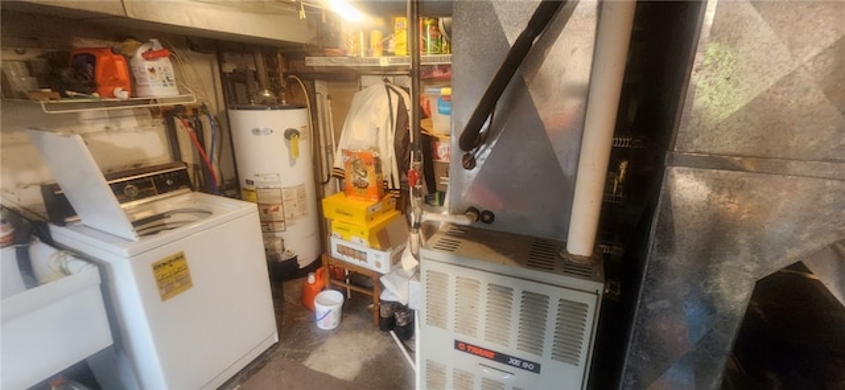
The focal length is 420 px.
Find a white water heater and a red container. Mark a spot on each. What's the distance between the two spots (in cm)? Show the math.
White water heater: pixel (279, 177), depth ≈ 274.8 cm
Red container: pixel (103, 69), depth ≈ 191.4 cm
Offset across the image ≈ 68.6 cm
Depth offset = 274.8 − 191.4 = 83.4 cm
Distance = √(offset across the image² + depth offset²) = √(68.6² + 83.4²) = 108.0 cm
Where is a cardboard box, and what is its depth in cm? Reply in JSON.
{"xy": [374, 232], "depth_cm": 244.0}
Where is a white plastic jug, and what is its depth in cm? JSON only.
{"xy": [153, 72], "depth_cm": 205.2}
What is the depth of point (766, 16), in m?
0.943
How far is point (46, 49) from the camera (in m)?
1.937
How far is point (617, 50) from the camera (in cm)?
104.9
